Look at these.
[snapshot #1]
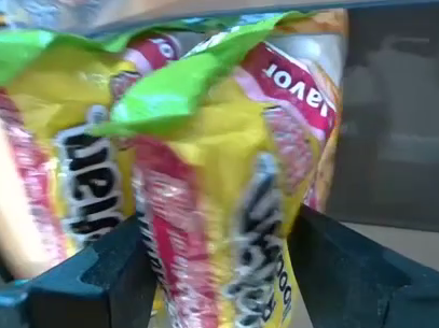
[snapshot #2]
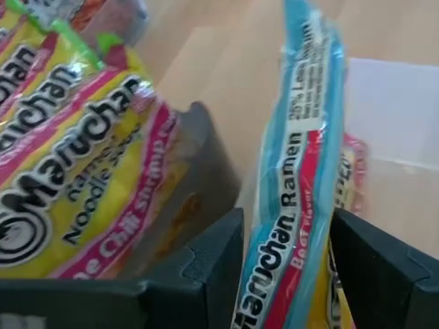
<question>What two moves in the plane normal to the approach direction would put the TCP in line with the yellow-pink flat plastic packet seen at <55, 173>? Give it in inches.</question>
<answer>3.7 inches left, 0.4 inches up</answer>
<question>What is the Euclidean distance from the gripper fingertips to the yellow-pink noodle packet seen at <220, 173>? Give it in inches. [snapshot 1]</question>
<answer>~1.8 inches</answer>
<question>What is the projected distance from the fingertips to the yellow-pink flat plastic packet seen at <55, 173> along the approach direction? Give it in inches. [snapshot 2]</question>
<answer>~0.7 inches</answer>
